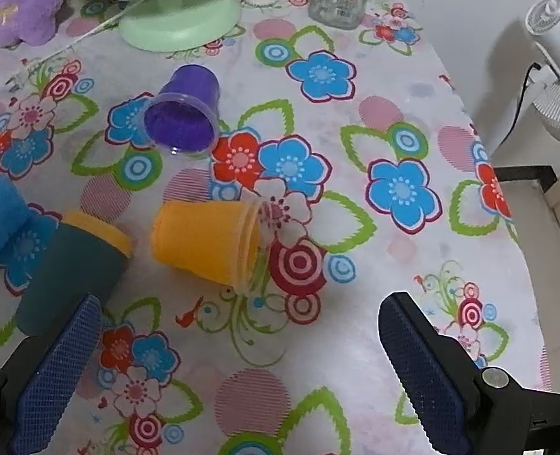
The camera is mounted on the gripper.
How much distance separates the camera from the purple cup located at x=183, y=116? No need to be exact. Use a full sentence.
In this image, the depth of the purple cup located at x=183, y=116 is roughly 39 cm.
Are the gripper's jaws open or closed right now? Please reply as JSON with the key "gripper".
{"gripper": "open"}
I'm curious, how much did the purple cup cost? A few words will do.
Can't tell from the photo.
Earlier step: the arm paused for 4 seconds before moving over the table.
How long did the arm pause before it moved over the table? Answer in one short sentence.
It paused for 4 seconds.
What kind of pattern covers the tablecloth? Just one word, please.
Floral
